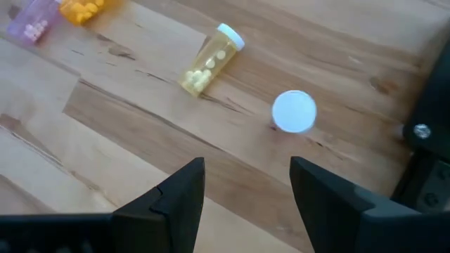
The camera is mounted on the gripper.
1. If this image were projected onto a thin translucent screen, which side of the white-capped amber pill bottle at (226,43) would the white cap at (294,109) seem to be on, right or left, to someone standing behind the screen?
Left
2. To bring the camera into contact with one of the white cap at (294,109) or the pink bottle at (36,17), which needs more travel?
The pink bottle
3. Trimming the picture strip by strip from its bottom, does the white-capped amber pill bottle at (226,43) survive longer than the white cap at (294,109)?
Yes
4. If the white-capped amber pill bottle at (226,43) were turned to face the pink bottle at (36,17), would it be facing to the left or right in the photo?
Left
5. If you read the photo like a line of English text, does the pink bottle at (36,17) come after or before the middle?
Before
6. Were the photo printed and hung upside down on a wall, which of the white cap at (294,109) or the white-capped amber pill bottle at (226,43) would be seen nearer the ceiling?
The white cap
